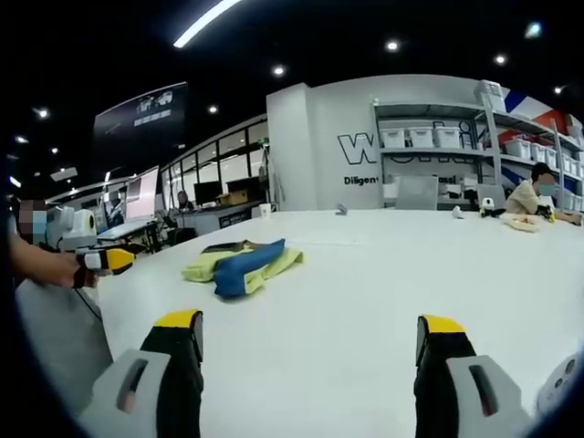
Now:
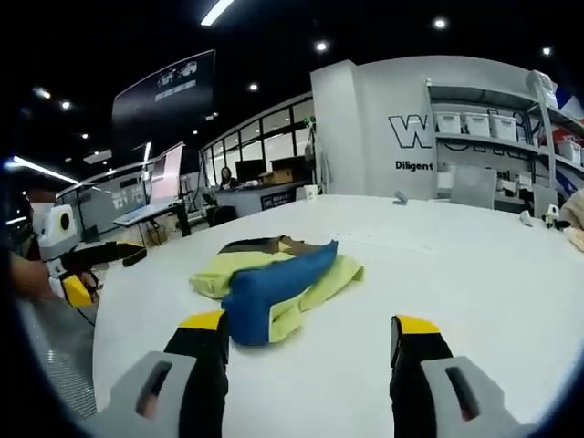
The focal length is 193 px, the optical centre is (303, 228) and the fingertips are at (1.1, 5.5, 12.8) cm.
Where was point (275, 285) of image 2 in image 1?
[246, 263]
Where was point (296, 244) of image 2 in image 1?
[255, 245]
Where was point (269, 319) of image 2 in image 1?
[244, 281]
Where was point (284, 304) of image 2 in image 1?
[252, 273]
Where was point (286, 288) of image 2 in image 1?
[253, 264]
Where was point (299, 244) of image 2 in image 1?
[258, 244]
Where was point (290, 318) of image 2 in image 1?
[257, 280]
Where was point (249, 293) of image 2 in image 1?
[229, 268]
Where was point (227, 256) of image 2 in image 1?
[207, 255]
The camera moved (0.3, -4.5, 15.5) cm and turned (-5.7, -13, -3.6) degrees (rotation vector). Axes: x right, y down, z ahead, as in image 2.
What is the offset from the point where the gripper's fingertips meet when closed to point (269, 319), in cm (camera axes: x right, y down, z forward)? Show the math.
Match in image 1: (244, 281)
Lens distortion: too large to triangulate
Estimated depth ~ 19.2 cm
Right of the camera ~ -3.7 cm
Down from the camera ~ 9.9 cm
From the fingertips = (right, down, depth) - fingertips = (-3.7, 9.9, 19.2) - (1.1, 5.5, 12.8) = (-4.8, 4.4, 6.4) cm
Between the fingers? no
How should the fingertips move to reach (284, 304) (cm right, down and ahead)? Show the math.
Match in image 1: (252, 273)
Lens distortion: small
With the camera's turn undone = (252, 273) rotated by (5.7, 13, 3.6) degrees = (295, 250)
Shift in y = 250 - 304 = -54 px
Pixels from centre = 250 - 228 = 22 px
Depth = (focal length * move down - pixels from centre * move ahead) / shift = (193 * (-4.5) - 22 * 15.5) / (-54) = (-868.5 - 341) / (-54) = -1209.5 / (-54) = 22.4 cm
Right of the camera ~ -2.4 cm
Down from the camera ~ 9.3 cm
From the fingertips = (right, down, depth) - fingertips = (-2.4, 9.3, 22.4) - (1.1, 5.5, 12.8) = (-3.5, 3.8, 9.6) cm
Between the fingers? no
